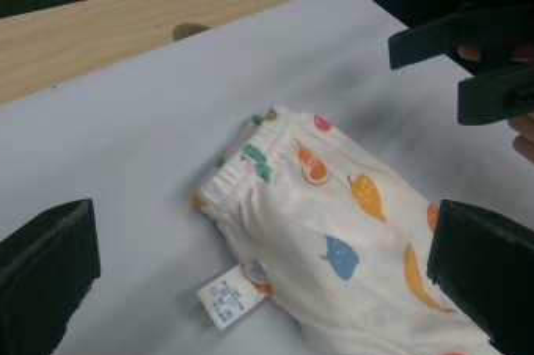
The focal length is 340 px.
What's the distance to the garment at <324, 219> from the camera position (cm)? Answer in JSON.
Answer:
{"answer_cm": 18.9}
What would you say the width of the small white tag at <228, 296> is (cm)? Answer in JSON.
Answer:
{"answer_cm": 2.6}
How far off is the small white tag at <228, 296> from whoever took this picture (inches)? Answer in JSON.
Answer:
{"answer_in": 6.4}
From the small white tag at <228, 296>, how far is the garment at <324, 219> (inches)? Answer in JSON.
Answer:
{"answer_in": 2.7}
